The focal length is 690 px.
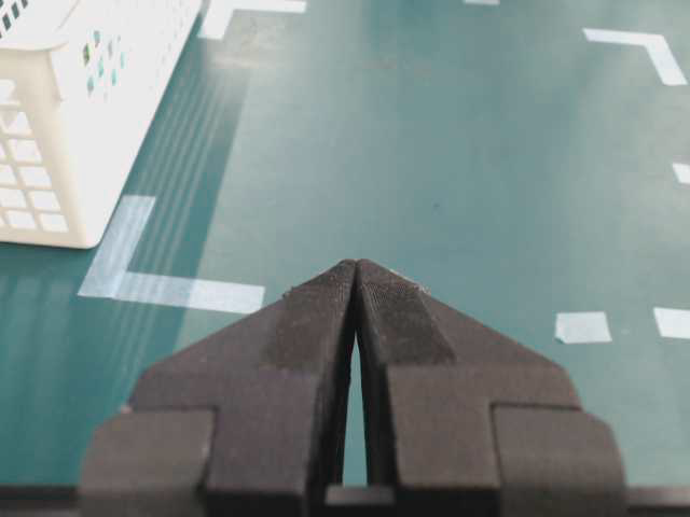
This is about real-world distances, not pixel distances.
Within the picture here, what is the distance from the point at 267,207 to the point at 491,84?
19.6 cm

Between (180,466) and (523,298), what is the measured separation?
298 mm

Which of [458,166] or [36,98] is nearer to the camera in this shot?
[36,98]

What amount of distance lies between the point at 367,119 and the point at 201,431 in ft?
1.259

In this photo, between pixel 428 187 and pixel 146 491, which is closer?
pixel 146 491

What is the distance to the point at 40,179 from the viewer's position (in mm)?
304

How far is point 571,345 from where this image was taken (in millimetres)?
325

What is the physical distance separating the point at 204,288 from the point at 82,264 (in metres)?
0.062

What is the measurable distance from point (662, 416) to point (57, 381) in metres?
0.264

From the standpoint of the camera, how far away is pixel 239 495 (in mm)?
64

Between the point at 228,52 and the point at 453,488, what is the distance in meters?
0.453

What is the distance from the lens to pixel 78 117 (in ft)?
0.945

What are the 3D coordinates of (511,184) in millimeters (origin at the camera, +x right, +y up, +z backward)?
(105, 41, -402)

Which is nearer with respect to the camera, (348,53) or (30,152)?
(30,152)

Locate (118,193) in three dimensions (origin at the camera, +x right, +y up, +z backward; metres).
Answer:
(-0.114, 0.032, -0.365)

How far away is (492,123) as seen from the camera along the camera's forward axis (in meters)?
0.442

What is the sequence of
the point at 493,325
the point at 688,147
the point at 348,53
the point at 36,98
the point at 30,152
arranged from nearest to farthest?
1. the point at 36,98
2. the point at 30,152
3. the point at 493,325
4. the point at 688,147
5. the point at 348,53

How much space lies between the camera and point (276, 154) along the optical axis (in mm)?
406

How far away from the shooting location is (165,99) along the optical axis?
0.436m

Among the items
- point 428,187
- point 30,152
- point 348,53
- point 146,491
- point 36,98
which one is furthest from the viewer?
point 348,53

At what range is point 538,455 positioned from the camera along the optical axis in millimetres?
67

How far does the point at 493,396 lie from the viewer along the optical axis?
7.3 cm

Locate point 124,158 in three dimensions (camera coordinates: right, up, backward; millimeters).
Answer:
(-112, 51, -368)
